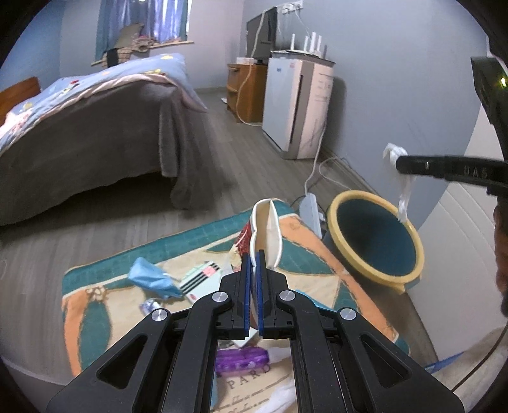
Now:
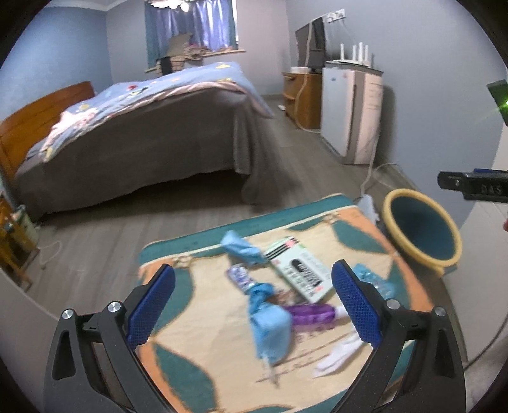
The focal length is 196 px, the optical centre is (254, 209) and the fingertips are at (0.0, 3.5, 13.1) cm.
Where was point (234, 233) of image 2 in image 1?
[144, 261]
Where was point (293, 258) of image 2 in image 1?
[212, 290]
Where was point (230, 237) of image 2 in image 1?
[138, 268]
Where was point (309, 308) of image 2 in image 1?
[237, 352]
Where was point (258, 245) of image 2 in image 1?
[173, 273]
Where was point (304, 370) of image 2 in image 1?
out of view
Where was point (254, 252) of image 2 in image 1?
[167, 284]
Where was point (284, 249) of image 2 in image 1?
[203, 279]
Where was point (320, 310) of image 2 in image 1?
[250, 353]
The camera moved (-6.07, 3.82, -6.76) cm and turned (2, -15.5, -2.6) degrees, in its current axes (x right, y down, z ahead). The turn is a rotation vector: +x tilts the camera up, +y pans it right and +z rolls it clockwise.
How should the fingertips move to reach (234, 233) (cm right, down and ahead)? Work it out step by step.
Same point in image 1: (144, 261)
Lens distortion: too large to triangulate
Estimated depth ~ 35.9 cm
Right of the camera = (x - centre x) * depth / focal length = (234 - 254) * 35.9 / 196 = -3.7 cm
Down from the camera = (y - centre y) * depth / focal length = (233 - 209) * 35.9 / 196 = 4.4 cm
Offset = (right, down, depth) - fingertips = (-3.7, 4.4, 35.9) - (0.0, 3.5, 13.1) = (-3.7, 0.9, 22.8) cm
Would the fingertips close on that exact spot? no
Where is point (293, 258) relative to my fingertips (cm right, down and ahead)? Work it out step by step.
Same point in image 1: (212, 290)
Lens distortion: too large to triangulate
Estimated depth ~ 32.6 cm
Right of the camera ~ 6.6 cm
Down from the camera ~ 8.3 cm
Offset = (right, down, depth) - fingertips = (6.6, 8.3, 32.6) - (0.0, 3.5, 13.1) = (6.6, 4.8, 19.5) cm
Would the fingertips close on that exact spot? no
